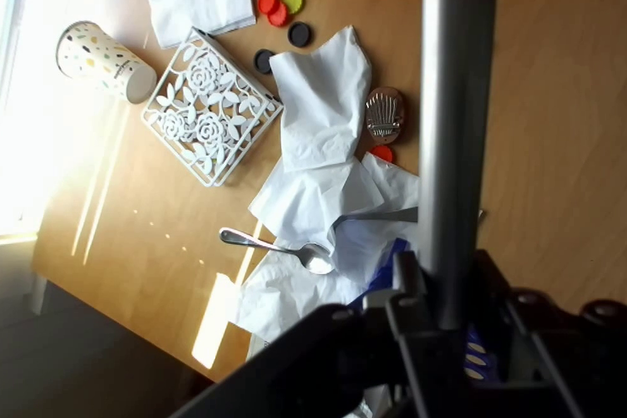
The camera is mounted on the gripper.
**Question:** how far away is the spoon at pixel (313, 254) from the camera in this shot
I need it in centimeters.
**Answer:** It's 62.9 cm away.

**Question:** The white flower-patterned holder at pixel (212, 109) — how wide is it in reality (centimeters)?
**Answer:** roughly 15.8 cm

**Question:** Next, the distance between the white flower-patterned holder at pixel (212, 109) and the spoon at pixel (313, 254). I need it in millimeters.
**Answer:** Close to 241 mm.

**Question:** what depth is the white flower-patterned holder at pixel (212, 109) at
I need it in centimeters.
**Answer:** Close to 63.1 cm.

